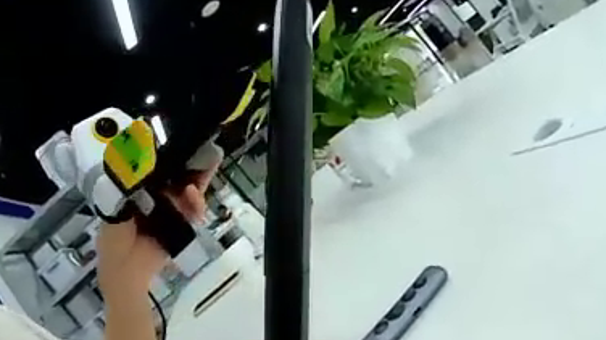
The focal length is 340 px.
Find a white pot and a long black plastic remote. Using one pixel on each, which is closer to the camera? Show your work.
White pot: pixel (371, 145), depth ≈ 64.2 cm
Long black plastic remote: pixel (406, 310), depth ≈ 22.2 cm
Comparison: 22.2 < 64.2
Answer: long black plastic remote
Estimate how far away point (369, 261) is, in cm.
37.9
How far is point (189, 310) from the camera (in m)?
0.98
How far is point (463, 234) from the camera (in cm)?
26.9
